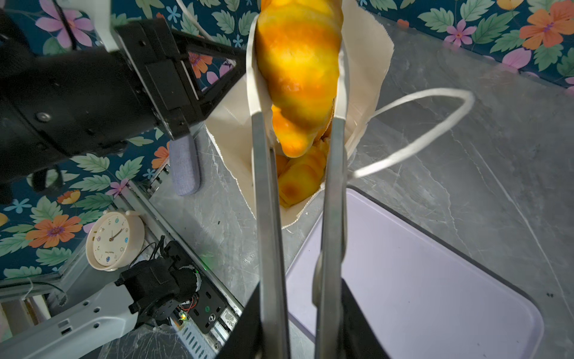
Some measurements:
Operator: Which is further off, point (x=313, y=240) or point (x=77, y=88)?
Robot: Point (x=313, y=240)
Operator: Which is further off, point (x=453, y=326) or point (x=166, y=47)?
Robot: Point (x=453, y=326)
Operator: Which is further off, point (x=82, y=88) or point (x=369, y=269)?
Robot: Point (x=369, y=269)
Operator: I want to know how far point (x=91, y=103) is from the camera.
Robot: 12.3 centimetres
Operator: If you stretched a string from point (x=77, y=88) straight to point (x=313, y=240), how long would it be?
Robot: 38.4 centimetres
